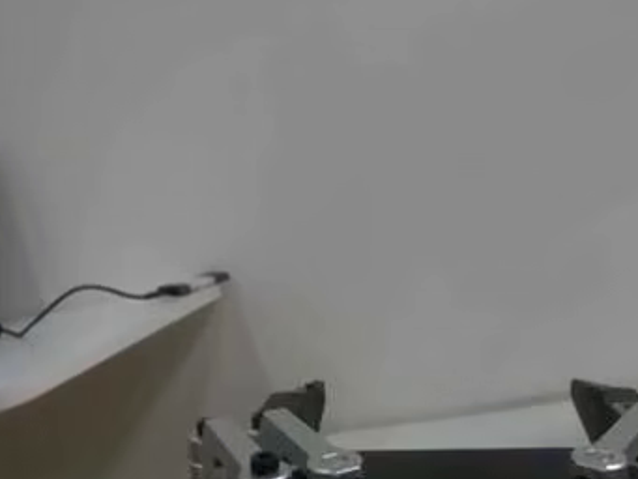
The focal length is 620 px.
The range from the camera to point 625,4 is 0.589 m.
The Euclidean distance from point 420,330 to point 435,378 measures 0.063 m.
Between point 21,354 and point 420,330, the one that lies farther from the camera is point 420,330.
